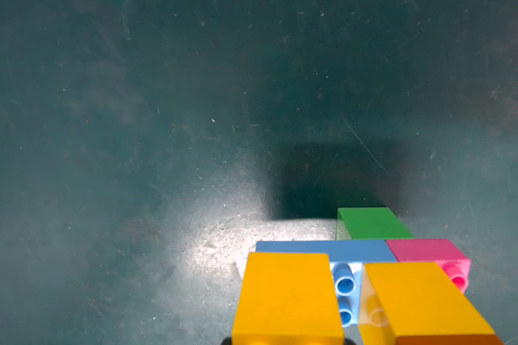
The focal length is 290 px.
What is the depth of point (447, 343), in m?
0.083
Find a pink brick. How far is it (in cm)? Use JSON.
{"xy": [411, 250], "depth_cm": 12.5}
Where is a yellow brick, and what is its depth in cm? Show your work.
Pixel: (287, 333)
Opposite edges: (232, 336), (342, 339)
Size in the image = sqrt((342 - 232)^2 + (339 - 336)^2) = 110 px
Actual size: about 3.1 cm
Distance = focal length * actual size / size in the image = 290 * 3.1 / 110 = 8.2 cm
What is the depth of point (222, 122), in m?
0.159
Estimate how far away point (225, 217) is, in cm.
17.6
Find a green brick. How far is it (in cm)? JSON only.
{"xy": [362, 224], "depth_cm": 15.2}
